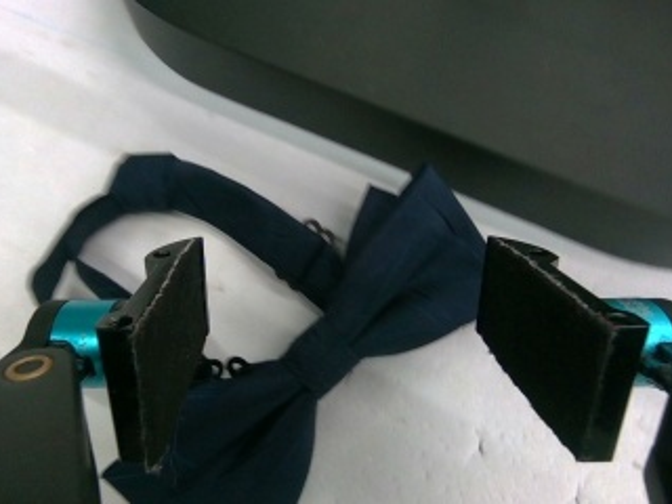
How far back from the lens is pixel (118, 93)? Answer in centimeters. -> 16.7
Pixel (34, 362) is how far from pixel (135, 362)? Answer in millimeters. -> 14
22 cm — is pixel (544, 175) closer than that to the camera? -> yep
